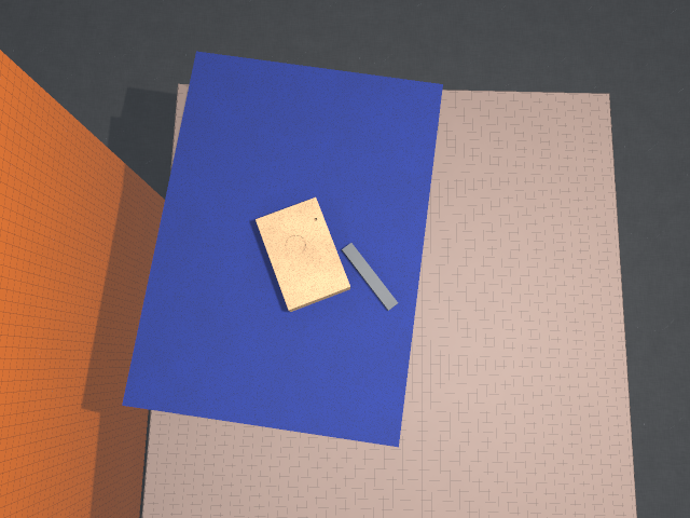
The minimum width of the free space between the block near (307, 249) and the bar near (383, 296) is 1 cm.
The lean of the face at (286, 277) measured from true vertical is 90°.
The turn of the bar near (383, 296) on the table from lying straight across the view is 53°.
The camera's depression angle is 80°.
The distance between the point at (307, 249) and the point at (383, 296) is 15 cm.
